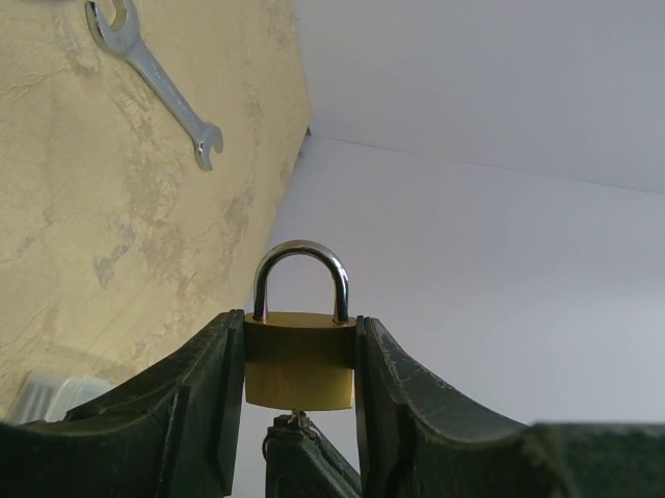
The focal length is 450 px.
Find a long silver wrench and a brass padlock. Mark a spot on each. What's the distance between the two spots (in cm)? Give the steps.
Long silver wrench: at (117, 36), depth ≈ 31.3 cm
Brass padlock: at (297, 342), depth ≈ 14.2 cm
Gap across the image ≈ 22.8 cm
Depth gap = 31.3 - 14.2 = 17.1 cm
Straight-line distance = √(gap across the image² + depth gap²) = √(22.8² + 17.1²) = 28.5 cm
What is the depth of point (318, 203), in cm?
83.7
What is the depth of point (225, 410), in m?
0.11
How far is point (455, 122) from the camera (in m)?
0.76
